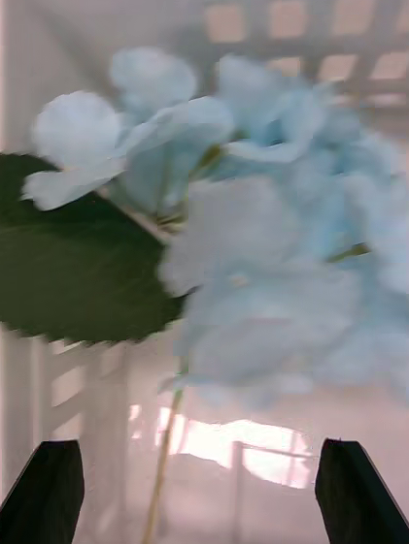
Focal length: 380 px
Input: What depth does the camera see the surface at (115, 436) at?
Output: The distance between the lens and the surface at (115, 436) is 25.0 centimetres.
Input: What's the distance to the surface at (143, 464) from the camera position?
Output: The depth of the surface at (143, 464) is 26.4 centimetres.
Input: I'd like the distance from the camera to the surface at (22, 423).
Output: The photo places the surface at (22, 423) at a depth of 16.9 centimetres.
